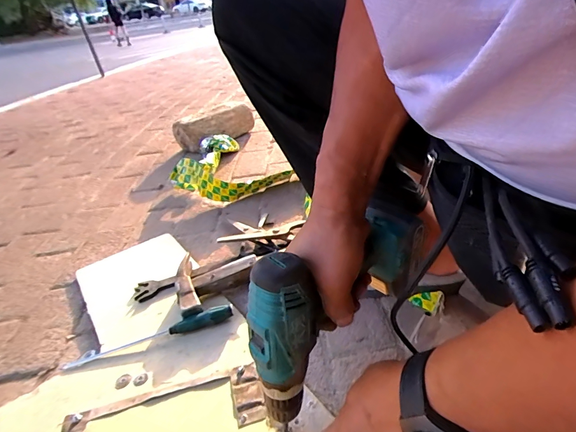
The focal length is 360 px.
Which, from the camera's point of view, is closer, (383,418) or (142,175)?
(383,418)

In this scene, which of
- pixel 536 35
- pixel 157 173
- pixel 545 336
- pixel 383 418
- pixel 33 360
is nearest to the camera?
pixel 536 35

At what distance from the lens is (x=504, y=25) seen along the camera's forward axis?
0.420 ft

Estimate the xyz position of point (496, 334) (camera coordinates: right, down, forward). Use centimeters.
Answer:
(11.1, 6.4, 17.8)

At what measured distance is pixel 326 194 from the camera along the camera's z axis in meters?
0.318

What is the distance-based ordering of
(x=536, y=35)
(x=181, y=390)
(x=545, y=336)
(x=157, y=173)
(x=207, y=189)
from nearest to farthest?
(x=536, y=35), (x=545, y=336), (x=181, y=390), (x=207, y=189), (x=157, y=173)

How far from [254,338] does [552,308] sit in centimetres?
23.6

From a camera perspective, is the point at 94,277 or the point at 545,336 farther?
the point at 94,277

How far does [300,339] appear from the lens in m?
0.307

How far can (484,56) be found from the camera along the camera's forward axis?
0.141 metres

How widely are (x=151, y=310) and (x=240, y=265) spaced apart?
16.1 cm

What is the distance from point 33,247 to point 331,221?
84.5cm

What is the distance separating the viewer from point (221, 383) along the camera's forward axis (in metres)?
0.455

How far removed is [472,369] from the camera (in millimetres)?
187

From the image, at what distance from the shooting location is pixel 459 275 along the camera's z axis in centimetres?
52.2

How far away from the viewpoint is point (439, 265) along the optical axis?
0.517 meters

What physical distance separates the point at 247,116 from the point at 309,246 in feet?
3.717

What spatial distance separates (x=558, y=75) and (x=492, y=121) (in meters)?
0.041

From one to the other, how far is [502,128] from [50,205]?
117.0 centimetres

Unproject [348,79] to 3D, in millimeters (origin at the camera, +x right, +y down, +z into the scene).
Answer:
(55, -123, 315)

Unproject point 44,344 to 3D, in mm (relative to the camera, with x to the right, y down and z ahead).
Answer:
(-380, 203, 607)

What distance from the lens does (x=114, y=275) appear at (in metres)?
0.728

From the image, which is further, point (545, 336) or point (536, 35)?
point (545, 336)
